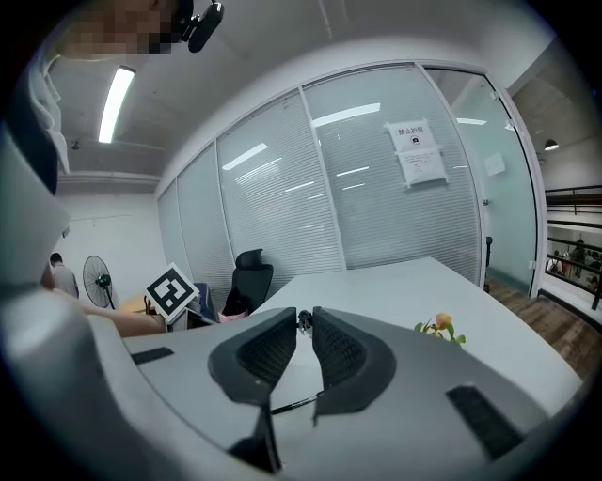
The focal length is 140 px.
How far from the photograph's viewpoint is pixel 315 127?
3.156ft

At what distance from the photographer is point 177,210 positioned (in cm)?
178.5

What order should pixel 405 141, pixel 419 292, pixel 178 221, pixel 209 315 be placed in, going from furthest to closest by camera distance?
pixel 178 221 > pixel 209 315 > pixel 405 141 > pixel 419 292

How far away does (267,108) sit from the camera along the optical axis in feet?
3.54

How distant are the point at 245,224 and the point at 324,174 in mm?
847

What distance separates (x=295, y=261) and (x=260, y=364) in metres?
1.10

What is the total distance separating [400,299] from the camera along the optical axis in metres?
0.48

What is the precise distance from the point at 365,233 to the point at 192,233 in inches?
83.01

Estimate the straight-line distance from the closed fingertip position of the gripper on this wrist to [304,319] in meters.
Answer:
0.02

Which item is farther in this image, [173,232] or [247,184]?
[173,232]

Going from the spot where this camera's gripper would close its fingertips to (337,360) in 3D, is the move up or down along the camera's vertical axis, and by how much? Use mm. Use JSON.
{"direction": "down", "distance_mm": 19}

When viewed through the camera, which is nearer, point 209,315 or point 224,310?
point 224,310

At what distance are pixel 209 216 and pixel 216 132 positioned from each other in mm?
1038

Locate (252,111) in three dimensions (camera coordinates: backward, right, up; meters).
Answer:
(-1.117, -0.532, 1.307)

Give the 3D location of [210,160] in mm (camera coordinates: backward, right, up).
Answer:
(-1405, -1140, 952)

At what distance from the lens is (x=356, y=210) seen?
956 mm

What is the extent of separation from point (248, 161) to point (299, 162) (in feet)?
1.76

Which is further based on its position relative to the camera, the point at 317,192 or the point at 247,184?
the point at 247,184

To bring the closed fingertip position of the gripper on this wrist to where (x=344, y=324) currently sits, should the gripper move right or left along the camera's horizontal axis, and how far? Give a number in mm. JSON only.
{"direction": "right", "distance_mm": 31}

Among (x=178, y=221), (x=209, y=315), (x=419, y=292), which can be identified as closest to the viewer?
(x=419, y=292)

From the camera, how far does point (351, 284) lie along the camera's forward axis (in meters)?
0.74

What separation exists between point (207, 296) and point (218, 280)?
0.55m

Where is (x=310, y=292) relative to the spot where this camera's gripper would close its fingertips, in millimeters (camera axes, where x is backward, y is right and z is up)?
(-657, 42, -248)

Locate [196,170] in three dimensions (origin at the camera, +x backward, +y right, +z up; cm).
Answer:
(-152.1, -144.8, 91.4)

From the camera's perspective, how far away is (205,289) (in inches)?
44.08

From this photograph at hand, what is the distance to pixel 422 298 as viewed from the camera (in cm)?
42.8

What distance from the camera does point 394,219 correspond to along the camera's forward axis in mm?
870
